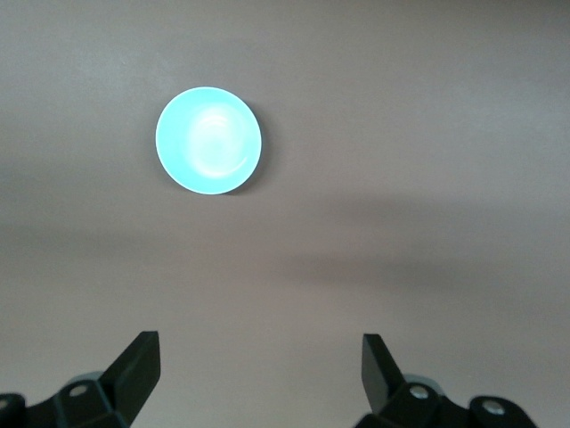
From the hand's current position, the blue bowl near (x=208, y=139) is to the left.
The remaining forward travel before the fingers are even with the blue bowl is 28 cm.
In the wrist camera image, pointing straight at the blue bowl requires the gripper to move up.
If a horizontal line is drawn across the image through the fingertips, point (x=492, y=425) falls below it.
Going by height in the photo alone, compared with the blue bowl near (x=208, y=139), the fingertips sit lower.
